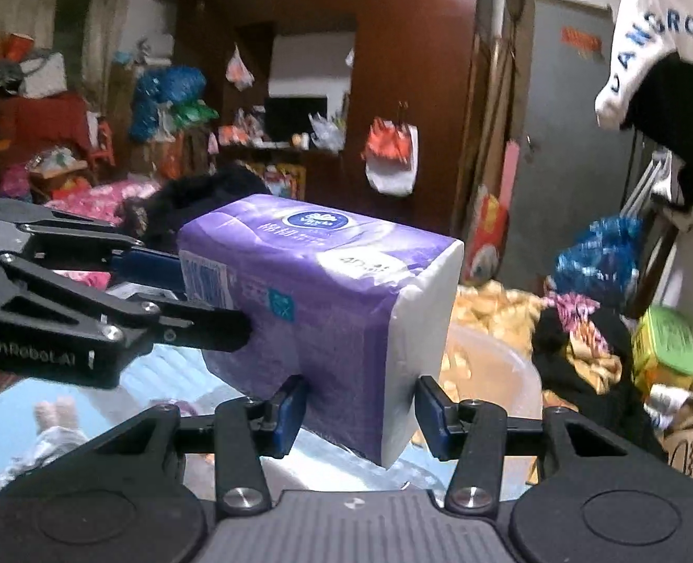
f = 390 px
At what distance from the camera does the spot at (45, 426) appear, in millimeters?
211 millimeters
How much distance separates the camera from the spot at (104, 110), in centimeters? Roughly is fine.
285 centimeters
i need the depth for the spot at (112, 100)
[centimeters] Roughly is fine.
284 centimeters
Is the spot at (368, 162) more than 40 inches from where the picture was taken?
Yes
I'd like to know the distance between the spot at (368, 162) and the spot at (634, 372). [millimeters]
1967 millimeters
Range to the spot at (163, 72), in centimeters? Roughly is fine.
266 centimeters
